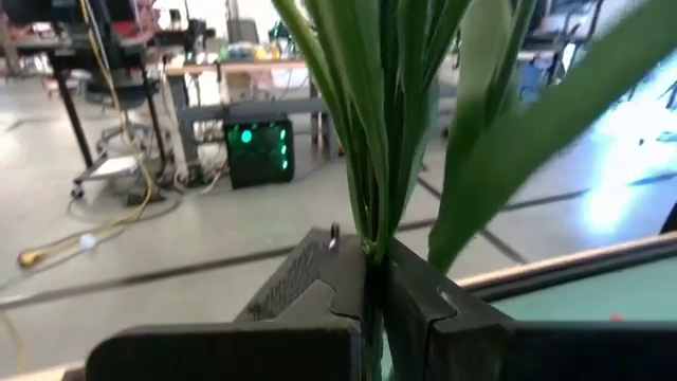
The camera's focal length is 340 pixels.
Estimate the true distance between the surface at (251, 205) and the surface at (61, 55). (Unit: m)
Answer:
1.495
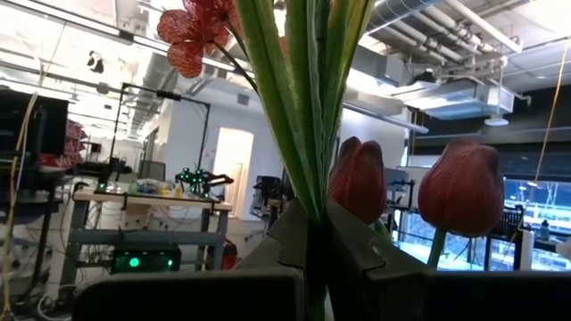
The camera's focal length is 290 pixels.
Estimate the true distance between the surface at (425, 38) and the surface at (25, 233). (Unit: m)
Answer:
4.679
